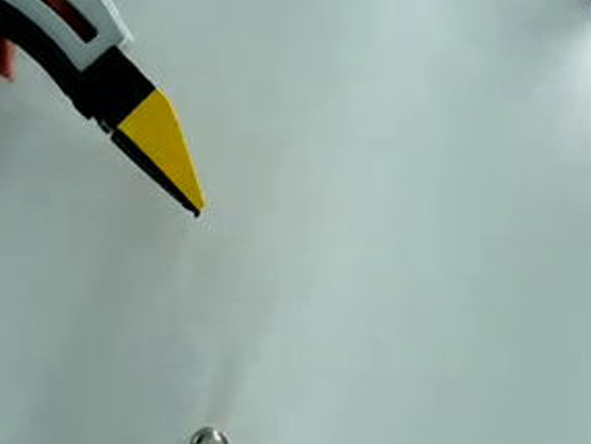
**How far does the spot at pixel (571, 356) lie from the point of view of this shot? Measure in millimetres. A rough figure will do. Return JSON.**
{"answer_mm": 241}

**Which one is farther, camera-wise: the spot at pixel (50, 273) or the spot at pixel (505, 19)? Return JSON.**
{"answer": "spot at pixel (505, 19)"}

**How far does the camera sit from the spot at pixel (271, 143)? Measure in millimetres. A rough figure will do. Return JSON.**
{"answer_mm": 235}

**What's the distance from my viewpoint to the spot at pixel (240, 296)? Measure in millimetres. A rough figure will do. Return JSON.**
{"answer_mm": 205}

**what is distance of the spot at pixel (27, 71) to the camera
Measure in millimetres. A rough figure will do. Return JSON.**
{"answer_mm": 220}

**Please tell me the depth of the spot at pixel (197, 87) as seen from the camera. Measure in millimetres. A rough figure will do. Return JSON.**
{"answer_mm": 238}

